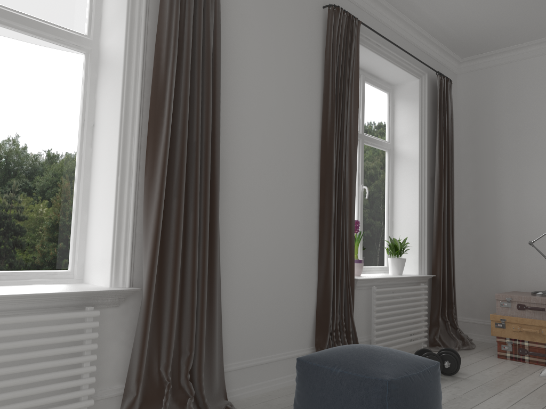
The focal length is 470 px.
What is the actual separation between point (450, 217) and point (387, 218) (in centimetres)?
64

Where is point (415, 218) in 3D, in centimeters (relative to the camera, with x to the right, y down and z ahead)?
(139, 13, 461)

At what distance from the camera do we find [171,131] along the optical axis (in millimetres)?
2417

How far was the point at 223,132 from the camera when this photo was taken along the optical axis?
2.78 metres

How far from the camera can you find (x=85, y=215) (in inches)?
98.2

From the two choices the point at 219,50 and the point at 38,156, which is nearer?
the point at 38,156

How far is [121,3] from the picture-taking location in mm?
2441

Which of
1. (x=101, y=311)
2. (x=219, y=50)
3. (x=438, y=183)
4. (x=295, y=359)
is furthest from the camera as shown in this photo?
(x=438, y=183)

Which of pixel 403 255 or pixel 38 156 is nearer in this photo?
pixel 38 156

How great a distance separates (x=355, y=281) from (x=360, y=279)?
0.05 m

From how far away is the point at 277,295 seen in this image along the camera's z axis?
3.06 m

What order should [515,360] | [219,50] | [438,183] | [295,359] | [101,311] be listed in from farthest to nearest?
[438,183] → [515,360] → [295,359] → [219,50] → [101,311]

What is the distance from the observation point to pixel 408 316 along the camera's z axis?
13.3 feet

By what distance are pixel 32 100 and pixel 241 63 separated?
120 cm

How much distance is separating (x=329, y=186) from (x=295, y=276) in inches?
27.5

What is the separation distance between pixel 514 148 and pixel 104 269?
4228 millimetres

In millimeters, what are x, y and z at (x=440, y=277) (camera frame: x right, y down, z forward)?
(1595, 700, 4512)

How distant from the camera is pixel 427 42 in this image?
472 cm

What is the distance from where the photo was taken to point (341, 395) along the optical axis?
80.2 inches

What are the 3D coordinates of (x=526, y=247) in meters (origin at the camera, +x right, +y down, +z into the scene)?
(2.50, 0.42, 4.67)

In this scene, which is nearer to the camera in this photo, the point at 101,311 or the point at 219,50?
the point at 101,311

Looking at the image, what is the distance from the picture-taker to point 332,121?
11.3 ft

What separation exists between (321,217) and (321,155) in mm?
451
